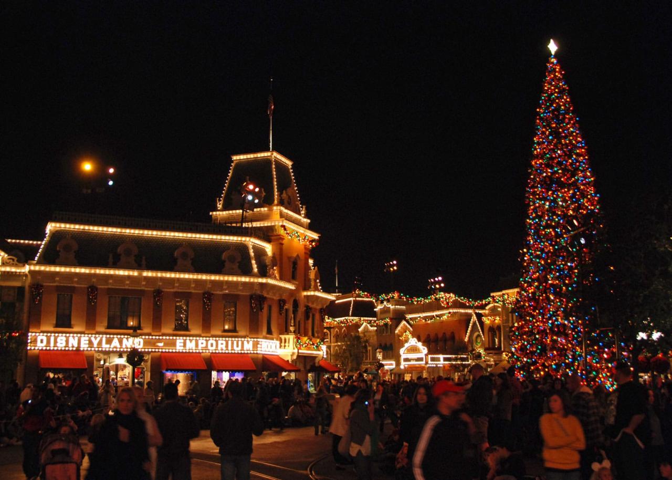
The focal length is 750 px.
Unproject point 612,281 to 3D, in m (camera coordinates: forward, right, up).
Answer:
(26.53, 9.74, -1.45)

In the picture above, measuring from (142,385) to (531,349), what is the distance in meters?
18.8

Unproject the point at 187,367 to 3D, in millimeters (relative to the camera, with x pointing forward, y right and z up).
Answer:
(38469, -7601, -6529)

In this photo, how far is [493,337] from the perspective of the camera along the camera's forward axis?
78.0 m

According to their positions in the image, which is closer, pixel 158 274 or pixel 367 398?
pixel 367 398

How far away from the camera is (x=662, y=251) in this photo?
25.7 metres

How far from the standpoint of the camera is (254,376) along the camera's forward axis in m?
41.4

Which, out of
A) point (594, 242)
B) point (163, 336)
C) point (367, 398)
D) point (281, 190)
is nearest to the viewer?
point (367, 398)

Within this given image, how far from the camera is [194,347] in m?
39.8

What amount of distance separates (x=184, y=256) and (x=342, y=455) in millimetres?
28563

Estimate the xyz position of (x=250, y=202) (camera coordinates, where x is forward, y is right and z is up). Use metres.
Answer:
(46.81, -5.33, 2.30)

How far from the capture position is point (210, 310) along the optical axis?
40.8 metres

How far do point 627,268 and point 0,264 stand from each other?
29.7 m

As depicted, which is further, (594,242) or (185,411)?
(594,242)

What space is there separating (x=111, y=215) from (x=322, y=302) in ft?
51.5

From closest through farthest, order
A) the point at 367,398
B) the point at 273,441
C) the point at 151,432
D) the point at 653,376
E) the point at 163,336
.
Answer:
the point at 151,432, the point at 367,398, the point at 653,376, the point at 273,441, the point at 163,336

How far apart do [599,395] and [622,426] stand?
810 centimetres

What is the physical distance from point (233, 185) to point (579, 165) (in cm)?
2544

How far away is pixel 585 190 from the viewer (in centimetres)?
2869

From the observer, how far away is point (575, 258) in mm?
28672

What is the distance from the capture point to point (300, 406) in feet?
101

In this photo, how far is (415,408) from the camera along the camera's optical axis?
453 inches

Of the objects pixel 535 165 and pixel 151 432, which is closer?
pixel 151 432
